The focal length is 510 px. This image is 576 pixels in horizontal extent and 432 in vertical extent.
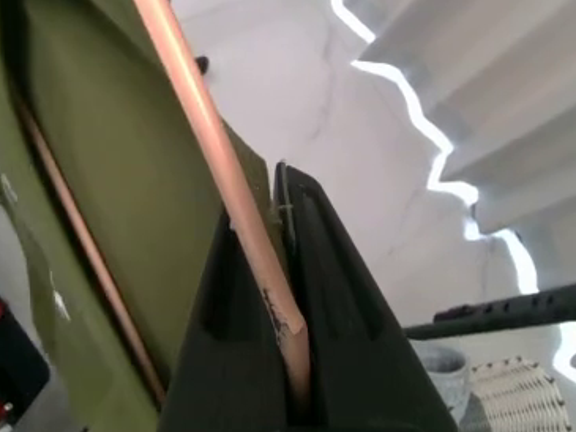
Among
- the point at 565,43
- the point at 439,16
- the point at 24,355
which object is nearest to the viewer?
the point at 24,355

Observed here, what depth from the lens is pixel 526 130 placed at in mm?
1254

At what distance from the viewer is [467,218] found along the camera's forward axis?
4.852 ft

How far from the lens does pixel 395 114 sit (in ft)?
4.90

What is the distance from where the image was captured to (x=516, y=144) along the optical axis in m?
1.29

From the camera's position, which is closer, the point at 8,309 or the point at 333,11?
the point at 8,309

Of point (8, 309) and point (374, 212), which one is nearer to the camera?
point (8, 309)

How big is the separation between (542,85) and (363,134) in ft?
1.41

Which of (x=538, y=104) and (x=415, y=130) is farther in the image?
(x=415, y=130)

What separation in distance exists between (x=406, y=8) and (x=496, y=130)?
385 millimetres

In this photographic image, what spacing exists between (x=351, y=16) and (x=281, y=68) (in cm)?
30.7

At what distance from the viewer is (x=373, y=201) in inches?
54.07

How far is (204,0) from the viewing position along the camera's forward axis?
53.15 inches

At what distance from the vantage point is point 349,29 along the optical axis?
1.52 m

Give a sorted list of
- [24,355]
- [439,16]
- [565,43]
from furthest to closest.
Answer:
[439,16] → [565,43] → [24,355]

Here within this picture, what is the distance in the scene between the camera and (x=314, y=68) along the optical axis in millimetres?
1428

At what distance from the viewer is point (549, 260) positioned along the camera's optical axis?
1.43 m

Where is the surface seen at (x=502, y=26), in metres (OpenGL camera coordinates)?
(0.488, 0.439, -1.222)

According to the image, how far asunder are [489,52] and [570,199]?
0.39 m

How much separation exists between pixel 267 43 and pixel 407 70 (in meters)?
0.41

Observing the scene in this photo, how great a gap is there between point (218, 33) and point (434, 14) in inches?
21.79

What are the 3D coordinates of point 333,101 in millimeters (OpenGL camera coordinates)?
(120, 315, -1420)

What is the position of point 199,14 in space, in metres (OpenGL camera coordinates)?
(-0.237, 0.538, -1.331)
